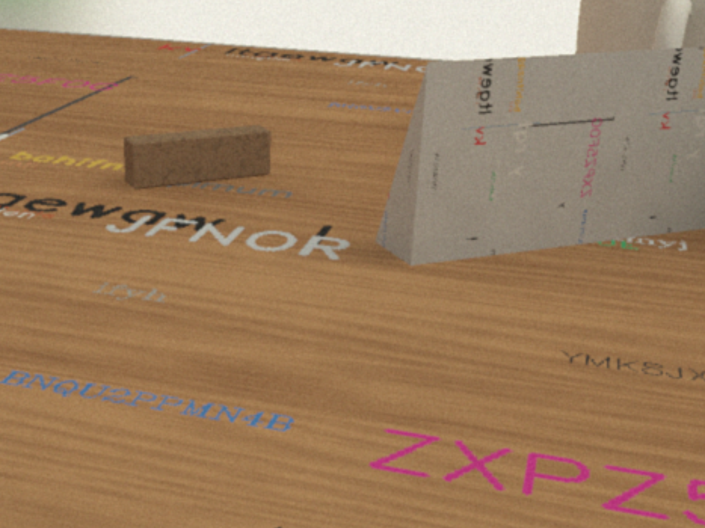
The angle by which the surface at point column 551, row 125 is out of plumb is 0°.
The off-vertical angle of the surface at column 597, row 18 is 2°.
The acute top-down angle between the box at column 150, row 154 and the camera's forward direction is 59°.
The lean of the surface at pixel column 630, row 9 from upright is 1°.
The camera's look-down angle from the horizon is 20°.
